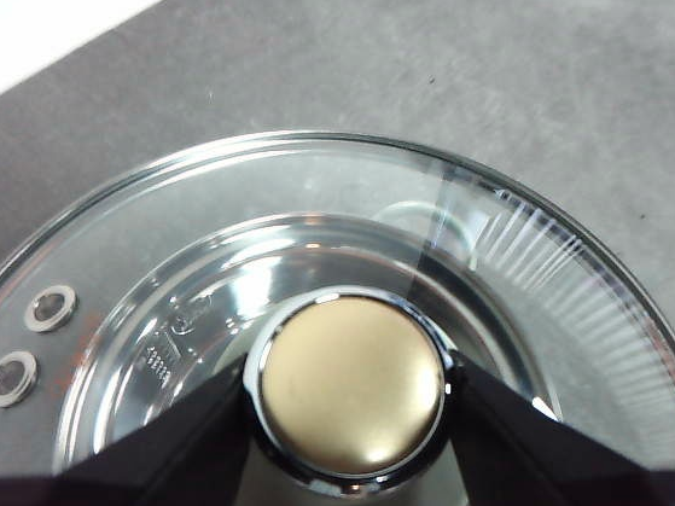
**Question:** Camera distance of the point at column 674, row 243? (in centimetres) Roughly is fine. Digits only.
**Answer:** 50

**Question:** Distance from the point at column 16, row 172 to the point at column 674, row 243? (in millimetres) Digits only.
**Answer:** 597

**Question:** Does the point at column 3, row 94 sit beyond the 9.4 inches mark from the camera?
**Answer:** Yep.

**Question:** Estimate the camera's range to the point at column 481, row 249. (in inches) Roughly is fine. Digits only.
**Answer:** 8

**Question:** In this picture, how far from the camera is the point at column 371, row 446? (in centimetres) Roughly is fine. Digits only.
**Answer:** 10

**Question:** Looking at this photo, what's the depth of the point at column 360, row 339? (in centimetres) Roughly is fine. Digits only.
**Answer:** 11

